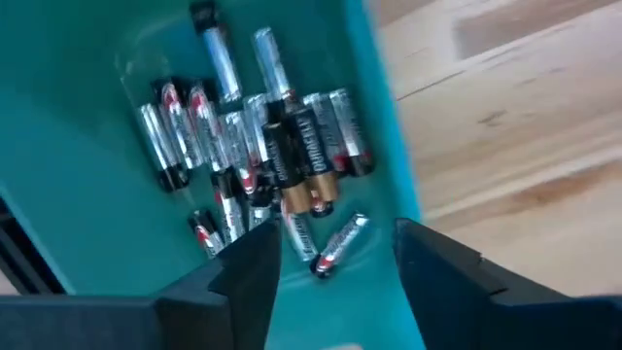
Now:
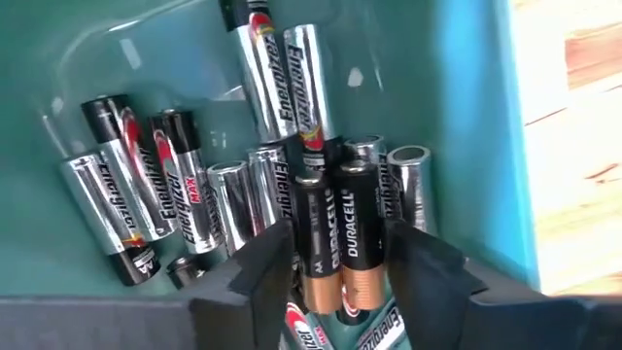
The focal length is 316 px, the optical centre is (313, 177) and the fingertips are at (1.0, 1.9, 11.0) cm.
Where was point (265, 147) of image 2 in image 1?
[252, 96]
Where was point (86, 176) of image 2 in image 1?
[147, 119]
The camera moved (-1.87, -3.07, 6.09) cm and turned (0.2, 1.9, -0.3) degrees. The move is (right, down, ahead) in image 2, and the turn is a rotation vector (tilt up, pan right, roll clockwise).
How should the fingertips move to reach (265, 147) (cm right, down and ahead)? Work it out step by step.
In image 1: (252, 96)
Lens distortion: small
Without the rotation = (252, 96) rotated by (-0.2, -1.9, 0.3) degrees = (242, 96)
Disparity in y = 96 - 147 = -51 px
Pixels from centre = 96 - 177 = -81 px
Depth = (focal length * move down - pixels from centre * move ahead) / disparity = (316 * (-3.07) - (-81) * 6.09) / (-51) = (-970.12 - (-493.29)) / (-51) = -476.83 / (-51) = 9.3 cm
Right of the camera = (x - centre x) * depth / focal length = (265 - 313) * 9.3 / 316 = -1.4 cm
Down from the camera = (y - centre y) * depth / focal length = (147 - 177) * 9.3 / 316 = -0.9 cm
Offset = (right, down, depth) - fingertips = (-1.4, -0.9, 9.3) - (1.0, 1.9, 11.0) = (-2.4, -2.8, -1.7) cm
If I closed now, would that point be between the fingertips? no
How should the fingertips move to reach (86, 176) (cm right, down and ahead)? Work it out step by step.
In image 1: (147, 119)
Lens distortion: small
Without the rotation = (147, 119) rotated by (-0.2, -1.9, 0.3) degrees = (134, 118)
Disparity in y = 118 - 176 = -58 px
Pixels from centre = 118 - 177 = -59 px
Depth = (focal length * move down - pixels from centre * move ahead) / disparity = (316 * (-3.07) - (-59) * 6.09) / (-58) = (-970.12 - (-359.31)) / (-58) = -610.81 / (-58) = 10.5 cm
Right of the camera = (x - centre x) * depth / focal length = (86 - 313) * 10.5 / 316 = -7.5 cm
Down from the camera = (y - centre y) * depth / focal length = (176 - 177) * 10.5 / 316 = 0.0 cm
Offset = (right, down, depth) - fingertips = (-7.5, 0.0, 10.5) - (1.0, 1.9, 11.0) = (-8.5, -1.9, -0.5) cm
If I closed now, would that point be between the fingertips? no
